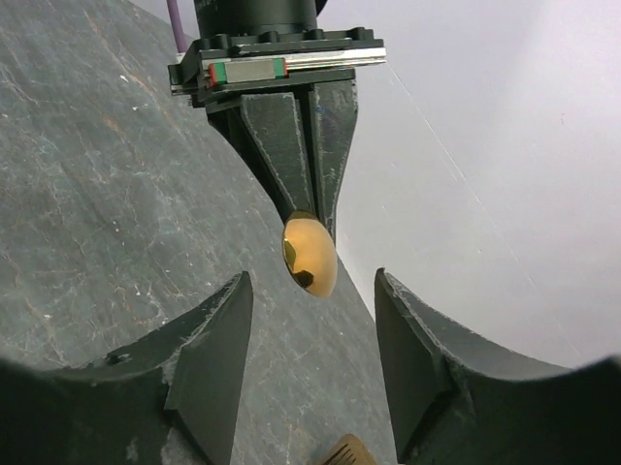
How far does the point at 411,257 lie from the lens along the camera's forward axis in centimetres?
68.2

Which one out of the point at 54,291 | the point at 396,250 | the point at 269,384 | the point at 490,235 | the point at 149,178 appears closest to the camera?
the point at 54,291

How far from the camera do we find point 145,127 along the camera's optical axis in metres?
0.474

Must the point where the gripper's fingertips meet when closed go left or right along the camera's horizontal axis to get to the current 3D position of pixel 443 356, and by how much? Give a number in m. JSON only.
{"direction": "right", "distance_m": 0.023}

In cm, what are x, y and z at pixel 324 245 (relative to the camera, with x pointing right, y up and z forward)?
(0.6, -0.5, 16.3)

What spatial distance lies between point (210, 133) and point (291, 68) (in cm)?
44.7

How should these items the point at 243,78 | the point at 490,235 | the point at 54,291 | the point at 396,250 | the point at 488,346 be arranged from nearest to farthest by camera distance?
the point at 488,346 < the point at 243,78 < the point at 54,291 < the point at 490,235 < the point at 396,250

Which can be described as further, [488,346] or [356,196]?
[356,196]

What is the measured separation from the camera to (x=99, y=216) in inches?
13.89

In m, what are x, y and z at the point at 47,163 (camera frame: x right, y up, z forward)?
(-0.213, 0.056, 0.341)

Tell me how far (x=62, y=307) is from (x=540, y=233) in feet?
1.952

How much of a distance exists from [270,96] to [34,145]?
0.888 feet

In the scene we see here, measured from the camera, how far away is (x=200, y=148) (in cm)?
54.4

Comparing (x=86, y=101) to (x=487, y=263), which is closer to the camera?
(x=86, y=101)

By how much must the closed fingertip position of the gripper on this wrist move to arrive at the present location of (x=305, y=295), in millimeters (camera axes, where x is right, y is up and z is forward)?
(-8, -66, 400)

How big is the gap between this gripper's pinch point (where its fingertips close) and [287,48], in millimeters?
92

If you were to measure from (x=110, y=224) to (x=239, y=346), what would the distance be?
0.284m

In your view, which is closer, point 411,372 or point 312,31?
point 411,372

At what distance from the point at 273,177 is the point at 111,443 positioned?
0.425 feet

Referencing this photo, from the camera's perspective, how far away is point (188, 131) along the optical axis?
1.789ft

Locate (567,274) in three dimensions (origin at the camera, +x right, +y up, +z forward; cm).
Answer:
(36.3, -6.0, 58.3)

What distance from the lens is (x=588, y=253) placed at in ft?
1.877

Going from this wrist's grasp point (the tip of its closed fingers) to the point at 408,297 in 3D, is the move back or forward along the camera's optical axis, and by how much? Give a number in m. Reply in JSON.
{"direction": "back", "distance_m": 0.035}

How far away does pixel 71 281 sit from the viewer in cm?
30.1

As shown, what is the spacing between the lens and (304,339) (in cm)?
49.3

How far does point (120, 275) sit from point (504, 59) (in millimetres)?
602

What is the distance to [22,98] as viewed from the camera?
35.7 centimetres
